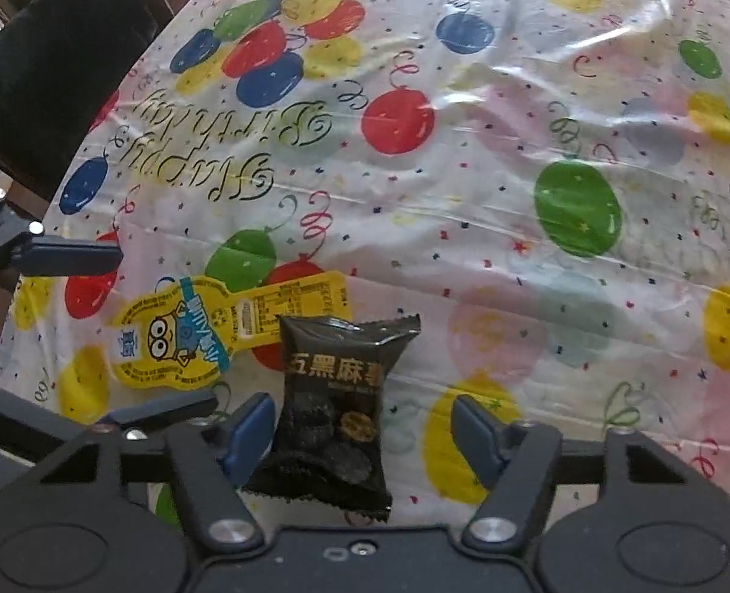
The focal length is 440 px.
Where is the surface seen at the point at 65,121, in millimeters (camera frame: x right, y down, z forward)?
(-369, -216, 427)

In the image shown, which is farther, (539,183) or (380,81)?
(380,81)

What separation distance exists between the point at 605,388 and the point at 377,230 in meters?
0.124

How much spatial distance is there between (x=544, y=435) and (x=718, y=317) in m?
0.157

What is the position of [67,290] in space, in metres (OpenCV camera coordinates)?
(-0.178, -0.004, 0.224)

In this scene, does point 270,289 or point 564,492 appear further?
point 270,289

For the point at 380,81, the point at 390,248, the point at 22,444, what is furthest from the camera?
the point at 380,81

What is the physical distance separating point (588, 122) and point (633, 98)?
0.045 meters

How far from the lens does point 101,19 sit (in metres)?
0.409

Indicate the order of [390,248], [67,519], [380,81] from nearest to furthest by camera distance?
[67,519] < [390,248] < [380,81]

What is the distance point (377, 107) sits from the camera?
0.757 ft

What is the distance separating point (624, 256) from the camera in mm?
183

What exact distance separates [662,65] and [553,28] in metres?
0.081

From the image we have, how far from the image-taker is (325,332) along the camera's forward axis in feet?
0.553

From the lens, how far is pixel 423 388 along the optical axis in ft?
0.585

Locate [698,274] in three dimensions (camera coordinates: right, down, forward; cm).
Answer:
(16.4, -1.1, 17.4)

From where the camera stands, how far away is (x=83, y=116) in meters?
0.447

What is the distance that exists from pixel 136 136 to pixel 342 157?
14.9 cm

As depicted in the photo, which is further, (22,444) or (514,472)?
(22,444)

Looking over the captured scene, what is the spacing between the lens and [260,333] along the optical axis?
0.187 metres

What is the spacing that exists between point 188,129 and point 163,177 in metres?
0.037

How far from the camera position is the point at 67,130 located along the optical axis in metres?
0.432

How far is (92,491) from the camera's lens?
0.191 feet
